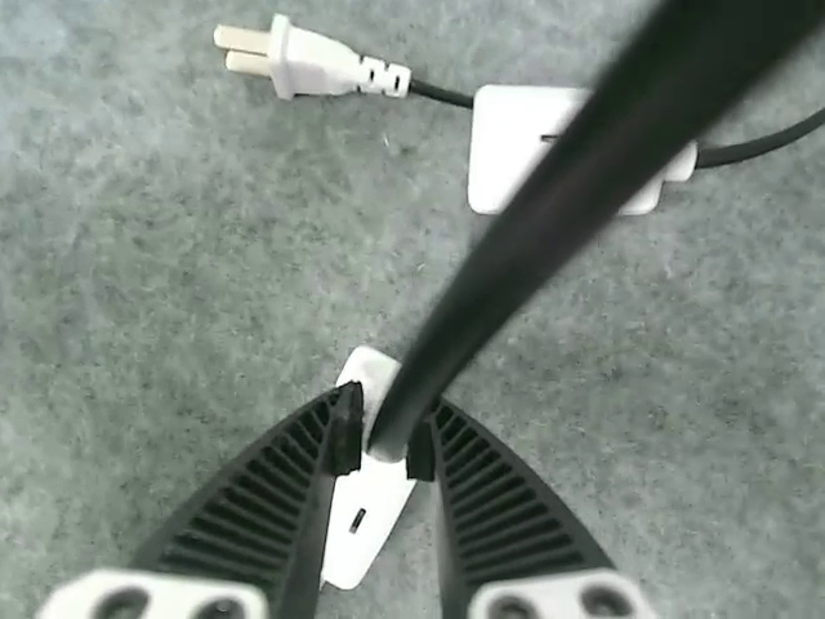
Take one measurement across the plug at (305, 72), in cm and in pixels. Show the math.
Real size ≈ 1.8 cm
Edges: (297, 94), (322, 35)
Apparent size = √((322 - 297)² + (94 - 35)²) = 64 px
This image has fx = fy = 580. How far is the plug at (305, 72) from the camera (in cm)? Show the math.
Distance from the camera = focal length × real size / apparent size = 580 × 1.8 / 64 = 16.3 cm
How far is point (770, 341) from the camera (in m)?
0.161
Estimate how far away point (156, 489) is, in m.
0.171
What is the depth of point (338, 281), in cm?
17.0
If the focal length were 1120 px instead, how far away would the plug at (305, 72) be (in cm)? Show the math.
Distance from the camera = focal length × real size / apparent size = 1120 × 1.8 / 64 = 31.5 cm
